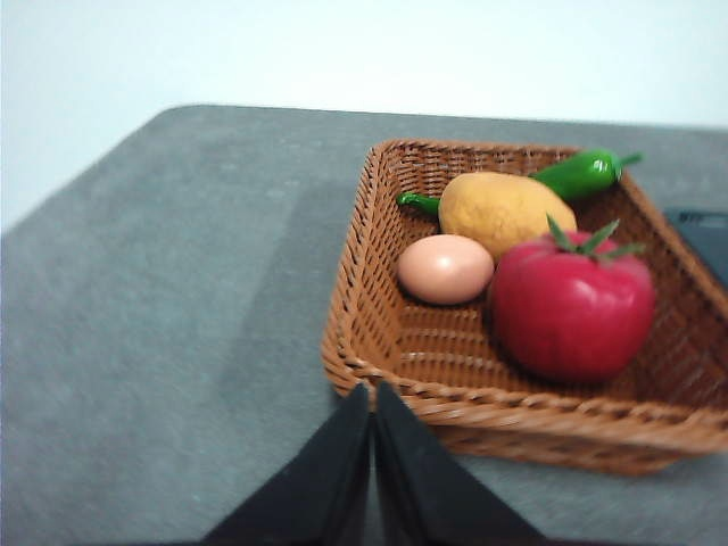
| the green pepper located at (581,174) z-depth | 37.2 centimetres |
| sideways alignment to the egg located at (446,269) | 4.3 centimetres to the right |
| the basket located at (375,341) along-axis distance ahead of gripper | 13.1 centimetres |
| the tomato located at (571,307) vs the yellow-orange fruit located at (504,211) nearest fingers | the tomato |
| the green pepper located at (581,174) lateral displacement from the jaws | 14.9 centimetres to the right |
| remaining stroke from the jaw tips to the egg located at (446,269) | 18.2 centimetres |
